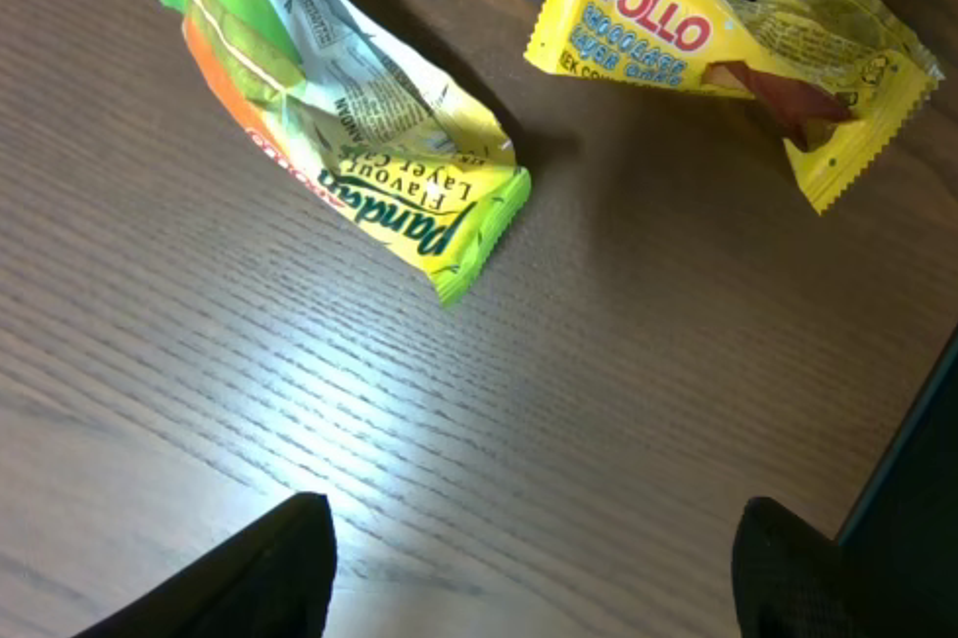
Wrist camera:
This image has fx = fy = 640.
Prompt: Would pushing the yellow packet at (788,40) to the left, as seen from the camera, move it toward the green packet at (349,108)?
A. no
B. yes
Response: B.

Prompt: If things can only be pushed rightward in the camera's view, which of the yellow packet at (788,40) or the green packet at (349,108) should be pushed to widen the gap between them?
A. the green packet
B. the yellow packet
Response: B.

